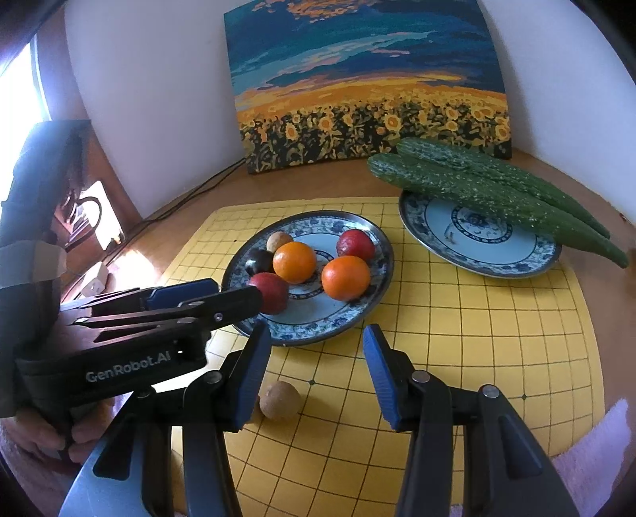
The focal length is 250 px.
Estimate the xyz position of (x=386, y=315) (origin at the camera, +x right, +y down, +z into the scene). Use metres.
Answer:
(0.048, 0.034, 0.167)

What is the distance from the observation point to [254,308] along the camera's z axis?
0.142 meters

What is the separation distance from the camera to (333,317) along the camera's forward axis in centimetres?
17.0

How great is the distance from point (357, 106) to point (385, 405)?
1.318ft

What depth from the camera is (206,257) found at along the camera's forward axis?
27.1 centimetres

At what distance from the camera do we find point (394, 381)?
7.4cm

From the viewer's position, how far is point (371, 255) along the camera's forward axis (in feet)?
0.602

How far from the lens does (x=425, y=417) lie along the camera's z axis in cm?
5.7

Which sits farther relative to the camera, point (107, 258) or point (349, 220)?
point (107, 258)

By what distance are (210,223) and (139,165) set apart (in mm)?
297

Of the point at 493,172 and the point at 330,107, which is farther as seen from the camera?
the point at 330,107

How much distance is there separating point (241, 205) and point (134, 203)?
333mm

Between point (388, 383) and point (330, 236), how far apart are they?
0.173 metres

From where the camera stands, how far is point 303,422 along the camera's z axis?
0.127 m

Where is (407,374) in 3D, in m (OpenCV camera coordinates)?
(0.033, 0.039, 0.079)

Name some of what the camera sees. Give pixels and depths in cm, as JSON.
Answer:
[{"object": "small brown fruit", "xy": [280, 400], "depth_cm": 12.0}, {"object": "sunflower painting", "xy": [370, 88], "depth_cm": 30.9}, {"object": "plate", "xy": [382, 247], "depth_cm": 19.6}]

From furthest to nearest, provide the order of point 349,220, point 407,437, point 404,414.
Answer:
point 349,220 → point 407,437 → point 404,414

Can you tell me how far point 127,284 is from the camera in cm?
28.8
